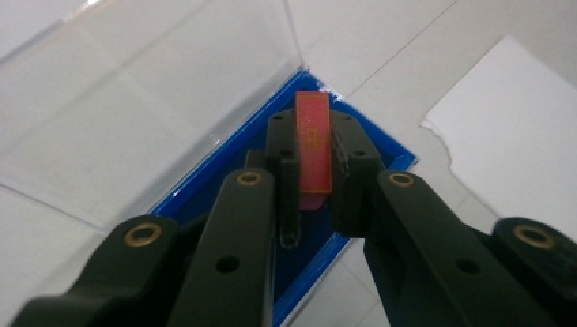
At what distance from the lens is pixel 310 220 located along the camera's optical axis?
0.149 metres

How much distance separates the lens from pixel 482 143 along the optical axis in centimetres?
17.9

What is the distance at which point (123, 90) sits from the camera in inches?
7.30

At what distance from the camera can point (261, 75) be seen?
19.1 centimetres

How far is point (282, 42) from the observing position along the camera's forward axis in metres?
0.199

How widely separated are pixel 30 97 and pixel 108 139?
60 mm

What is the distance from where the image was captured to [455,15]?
210 mm

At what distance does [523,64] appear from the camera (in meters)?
0.198

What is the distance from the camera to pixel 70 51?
193 millimetres

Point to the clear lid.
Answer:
(135,102)

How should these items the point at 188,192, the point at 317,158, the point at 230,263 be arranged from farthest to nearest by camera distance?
the point at 188,192
the point at 317,158
the point at 230,263

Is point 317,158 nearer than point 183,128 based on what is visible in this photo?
Yes

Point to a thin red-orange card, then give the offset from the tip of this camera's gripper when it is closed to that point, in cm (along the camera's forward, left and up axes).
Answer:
[313,146], offset (-0.4, -0.4, 0.1)

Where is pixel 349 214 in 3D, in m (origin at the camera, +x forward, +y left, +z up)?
(0.089, -0.018, -0.015)

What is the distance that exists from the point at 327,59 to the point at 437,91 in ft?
0.244

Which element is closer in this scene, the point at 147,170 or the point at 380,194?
the point at 380,194

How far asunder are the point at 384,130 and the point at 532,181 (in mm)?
91

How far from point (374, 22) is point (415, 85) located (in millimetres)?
55

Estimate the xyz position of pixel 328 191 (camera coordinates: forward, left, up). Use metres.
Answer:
(0.101, -0.014, -0.009)
